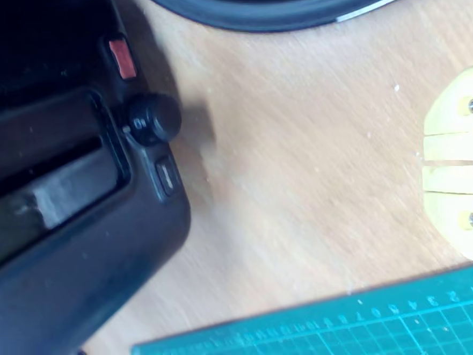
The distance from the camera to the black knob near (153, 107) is 10.5 inches.
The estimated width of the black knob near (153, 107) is 1.5 inches.
